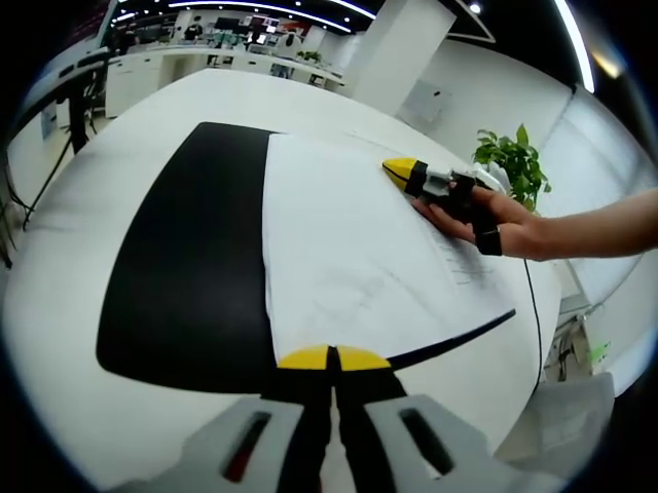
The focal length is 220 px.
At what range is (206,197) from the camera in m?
0.160

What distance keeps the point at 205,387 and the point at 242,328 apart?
43 millimetres

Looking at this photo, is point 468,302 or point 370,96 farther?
point 370,96

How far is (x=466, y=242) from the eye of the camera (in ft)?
0.952

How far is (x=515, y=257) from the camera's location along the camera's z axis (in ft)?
0.658

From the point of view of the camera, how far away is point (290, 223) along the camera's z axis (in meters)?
0.176

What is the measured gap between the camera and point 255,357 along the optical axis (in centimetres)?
10.4

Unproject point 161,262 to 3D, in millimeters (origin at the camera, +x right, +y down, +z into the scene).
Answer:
(-112, 11, 111)

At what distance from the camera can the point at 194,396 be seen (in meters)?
0.075

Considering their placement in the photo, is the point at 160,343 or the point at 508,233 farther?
the point at 508,233

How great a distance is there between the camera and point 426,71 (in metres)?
2.484

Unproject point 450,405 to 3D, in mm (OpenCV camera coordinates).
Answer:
(98, 131, 122)

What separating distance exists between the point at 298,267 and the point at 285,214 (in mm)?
55

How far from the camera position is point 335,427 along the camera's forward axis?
0.091 metres

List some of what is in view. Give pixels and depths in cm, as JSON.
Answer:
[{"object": "black cover", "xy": [176, 267], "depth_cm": 11.4}]

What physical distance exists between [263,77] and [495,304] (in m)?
0.959

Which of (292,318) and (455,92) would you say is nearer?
(292,318)

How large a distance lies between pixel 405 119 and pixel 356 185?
11.986 ft
